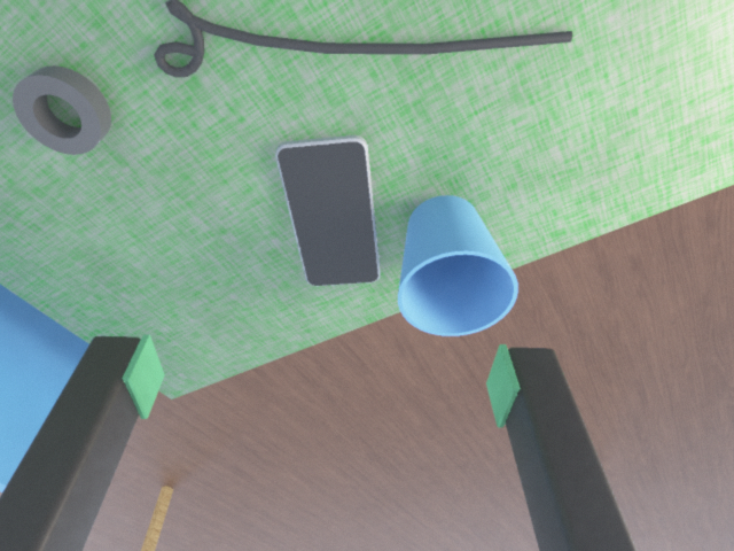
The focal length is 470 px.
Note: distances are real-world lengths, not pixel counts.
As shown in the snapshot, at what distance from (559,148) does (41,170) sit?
412mm

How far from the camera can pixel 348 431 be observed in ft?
6.642

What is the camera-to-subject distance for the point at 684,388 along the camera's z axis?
1800 millimetres

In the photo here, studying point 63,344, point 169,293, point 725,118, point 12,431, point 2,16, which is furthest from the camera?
point 63,344

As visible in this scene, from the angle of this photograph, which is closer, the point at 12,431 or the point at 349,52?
the point at 349,52

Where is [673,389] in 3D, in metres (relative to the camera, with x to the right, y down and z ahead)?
(1.161, 0.433, 1.805)

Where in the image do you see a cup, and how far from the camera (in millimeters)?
(455,279), 405 millimeters

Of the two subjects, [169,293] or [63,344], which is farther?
[63,344]

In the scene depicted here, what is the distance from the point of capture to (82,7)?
0.974 feet

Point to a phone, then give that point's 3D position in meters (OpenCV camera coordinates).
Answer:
(332, 208), at (-0.030, -0.056, 0.390)

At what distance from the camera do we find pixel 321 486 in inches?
93.98

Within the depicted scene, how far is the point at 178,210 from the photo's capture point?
0.401 m

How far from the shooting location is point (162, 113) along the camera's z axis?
1.127ft

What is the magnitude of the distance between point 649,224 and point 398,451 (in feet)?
4.642

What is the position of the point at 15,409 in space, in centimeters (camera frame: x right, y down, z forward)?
(-39.2, 14.9, 51.2)

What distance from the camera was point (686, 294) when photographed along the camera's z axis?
146.9 cm

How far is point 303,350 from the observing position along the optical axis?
5.448ft

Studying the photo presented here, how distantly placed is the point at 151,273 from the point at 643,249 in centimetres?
134.4

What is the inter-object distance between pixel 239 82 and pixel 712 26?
314 mm
